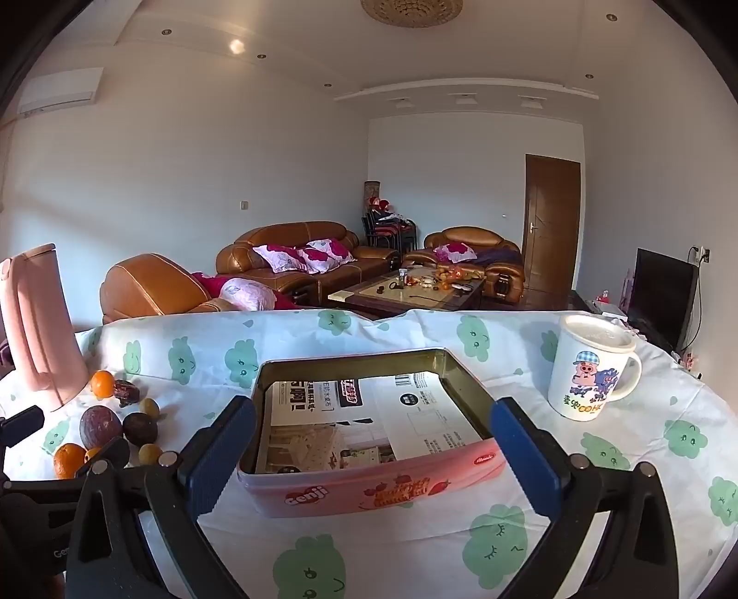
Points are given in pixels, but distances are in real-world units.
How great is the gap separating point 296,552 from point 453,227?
431.2cm

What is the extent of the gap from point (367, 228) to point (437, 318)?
4.128m

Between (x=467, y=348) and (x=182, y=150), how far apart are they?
277.1cm

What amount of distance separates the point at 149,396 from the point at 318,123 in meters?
4.080

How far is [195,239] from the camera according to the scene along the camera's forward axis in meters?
2.177

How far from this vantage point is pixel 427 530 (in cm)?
14.9

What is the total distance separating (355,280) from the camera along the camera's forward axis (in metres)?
2.871

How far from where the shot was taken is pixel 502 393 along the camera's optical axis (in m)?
0.297

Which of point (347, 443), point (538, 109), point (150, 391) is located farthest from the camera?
point (538, 109)

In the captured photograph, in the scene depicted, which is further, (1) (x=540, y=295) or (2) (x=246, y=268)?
(1) (x=540, y=295)

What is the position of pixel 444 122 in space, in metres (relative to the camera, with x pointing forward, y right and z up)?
(3.683, 1.173, 3.165)

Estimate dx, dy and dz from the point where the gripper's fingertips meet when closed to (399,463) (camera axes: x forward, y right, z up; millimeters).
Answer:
(29, 16, -54)

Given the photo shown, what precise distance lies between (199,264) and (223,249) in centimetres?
28.6

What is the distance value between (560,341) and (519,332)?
0.086 m

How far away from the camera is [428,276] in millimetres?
2312

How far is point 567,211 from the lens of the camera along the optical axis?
3.352 meters

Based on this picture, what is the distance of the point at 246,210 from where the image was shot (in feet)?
8.602

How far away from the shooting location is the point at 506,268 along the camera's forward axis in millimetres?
3064

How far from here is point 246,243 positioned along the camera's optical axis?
251.5cm

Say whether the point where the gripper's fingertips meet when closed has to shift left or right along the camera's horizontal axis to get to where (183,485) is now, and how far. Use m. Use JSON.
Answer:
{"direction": "left", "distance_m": 0.049}

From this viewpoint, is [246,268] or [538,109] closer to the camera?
[246,268]

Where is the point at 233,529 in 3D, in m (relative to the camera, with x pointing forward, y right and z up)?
(0.137, -0.095, -0.146)

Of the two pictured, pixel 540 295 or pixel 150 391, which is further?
pixel 540 295

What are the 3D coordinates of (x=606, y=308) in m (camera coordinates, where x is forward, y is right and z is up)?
(1.570, 1.745, 0.068)

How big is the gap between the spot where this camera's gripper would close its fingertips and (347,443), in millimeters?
129

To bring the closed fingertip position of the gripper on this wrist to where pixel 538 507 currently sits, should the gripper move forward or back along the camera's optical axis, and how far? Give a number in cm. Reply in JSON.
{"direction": "back", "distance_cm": 7.3}

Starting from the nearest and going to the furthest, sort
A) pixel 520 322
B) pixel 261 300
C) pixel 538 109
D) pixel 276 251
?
pixel 520 322 < pixel 261 300 < pixel 276 251 < pixel 538 109
